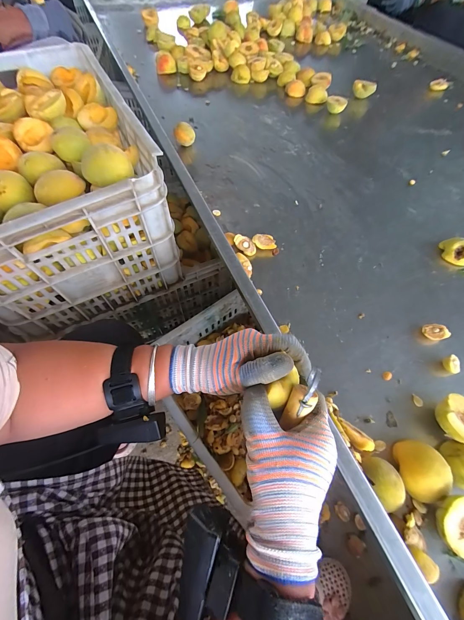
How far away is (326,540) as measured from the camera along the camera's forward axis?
60.1cm

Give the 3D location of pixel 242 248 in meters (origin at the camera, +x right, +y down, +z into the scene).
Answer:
(0.019, -0.115, 0.479)

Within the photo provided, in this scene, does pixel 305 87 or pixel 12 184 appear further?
pixel 305 87

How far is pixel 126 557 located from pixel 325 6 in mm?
2066

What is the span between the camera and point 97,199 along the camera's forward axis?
328mm

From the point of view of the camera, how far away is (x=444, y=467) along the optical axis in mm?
292

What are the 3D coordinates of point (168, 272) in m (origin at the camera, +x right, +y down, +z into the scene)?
(-0.137, -0.081, 0.551)

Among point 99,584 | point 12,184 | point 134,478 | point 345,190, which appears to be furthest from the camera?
point 345,190

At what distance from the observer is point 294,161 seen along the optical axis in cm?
64.3

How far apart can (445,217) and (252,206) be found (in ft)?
1.35

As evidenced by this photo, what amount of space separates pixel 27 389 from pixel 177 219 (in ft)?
2.04

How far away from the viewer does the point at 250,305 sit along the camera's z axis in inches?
14.56

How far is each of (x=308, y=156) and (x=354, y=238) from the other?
296mm

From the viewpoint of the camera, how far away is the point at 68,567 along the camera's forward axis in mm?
269

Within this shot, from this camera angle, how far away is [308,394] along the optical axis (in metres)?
0.23

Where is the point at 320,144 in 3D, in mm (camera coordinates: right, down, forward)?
(239, -450, 691)

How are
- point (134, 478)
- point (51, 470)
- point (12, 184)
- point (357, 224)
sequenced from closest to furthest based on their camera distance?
point (51, 470)
point (12, 184)
point (134, 478)
point (357, 224)

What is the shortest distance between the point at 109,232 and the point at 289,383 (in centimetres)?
34.5

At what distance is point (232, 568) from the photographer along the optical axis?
0.18m

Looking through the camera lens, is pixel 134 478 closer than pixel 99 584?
No

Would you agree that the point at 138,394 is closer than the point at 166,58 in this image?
Yes

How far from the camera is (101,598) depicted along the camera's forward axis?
244 mm

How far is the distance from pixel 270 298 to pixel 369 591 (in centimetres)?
68.2
